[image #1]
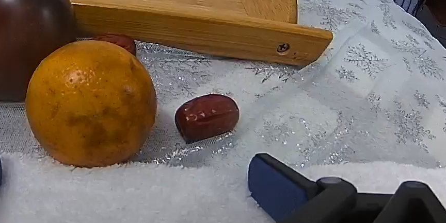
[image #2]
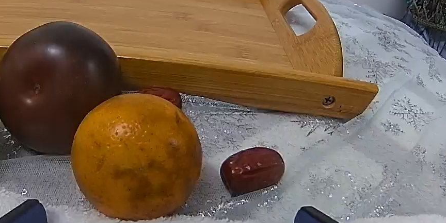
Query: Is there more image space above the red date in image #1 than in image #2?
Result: no
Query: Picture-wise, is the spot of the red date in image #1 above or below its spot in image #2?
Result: above
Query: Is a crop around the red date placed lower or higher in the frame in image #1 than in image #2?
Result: higher
